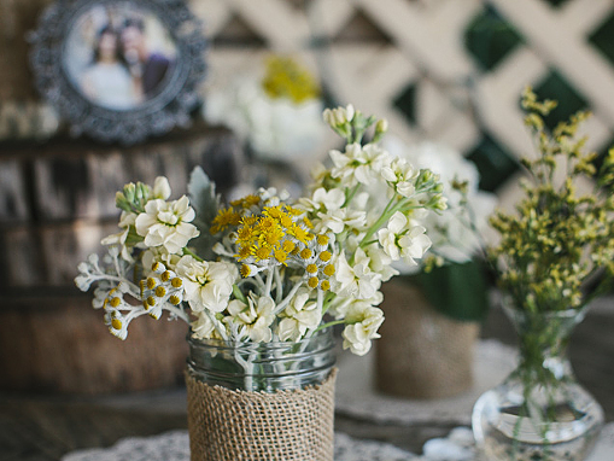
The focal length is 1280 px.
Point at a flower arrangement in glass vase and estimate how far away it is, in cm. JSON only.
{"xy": [264, 316], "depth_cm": 73.5}
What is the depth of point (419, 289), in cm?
104.3
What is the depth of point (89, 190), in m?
1.093
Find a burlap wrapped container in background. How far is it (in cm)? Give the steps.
Position in the image: (421, 348)
Endpoints: (384, 284), (451, 395)
Apparent size = √((451 − 384)² + (395 − 284)²) = 130 px
Physical size ≈ 10.7 cm
Distance from the camera = focal length × physical size / apparent size = 1280 × 10.7 / 130 = 105.4 cm
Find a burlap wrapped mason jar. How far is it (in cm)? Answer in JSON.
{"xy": [261, 437], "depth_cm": 76.0}
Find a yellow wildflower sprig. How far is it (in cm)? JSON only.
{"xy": [595, 221], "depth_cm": 80.9}
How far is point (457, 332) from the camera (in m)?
1.055
